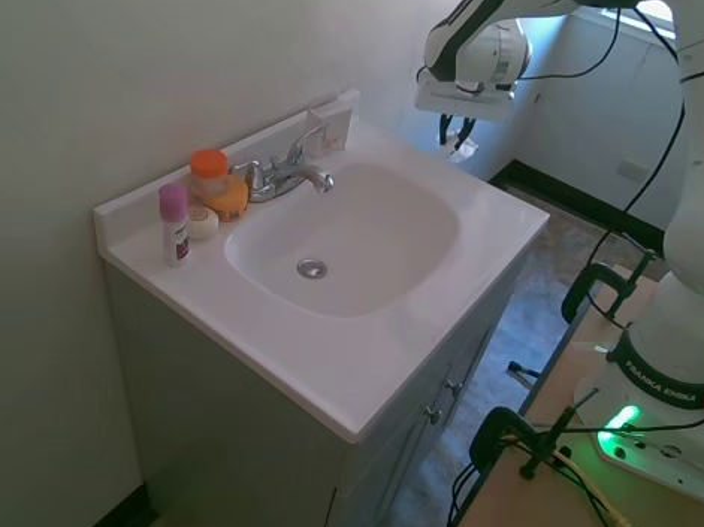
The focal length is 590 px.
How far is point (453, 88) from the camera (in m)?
1.162
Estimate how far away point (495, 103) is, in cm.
118.0
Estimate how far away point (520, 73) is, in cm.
101.6
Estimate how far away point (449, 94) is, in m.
1.176
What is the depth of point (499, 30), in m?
0.994
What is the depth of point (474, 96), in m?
1.173
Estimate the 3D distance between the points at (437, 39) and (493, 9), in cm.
14.7
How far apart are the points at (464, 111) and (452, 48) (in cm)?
25.7
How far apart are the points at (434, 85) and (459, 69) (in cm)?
17.8
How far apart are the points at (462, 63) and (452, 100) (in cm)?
20.5
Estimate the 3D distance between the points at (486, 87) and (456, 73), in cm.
16.4
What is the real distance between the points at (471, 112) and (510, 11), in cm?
35.7
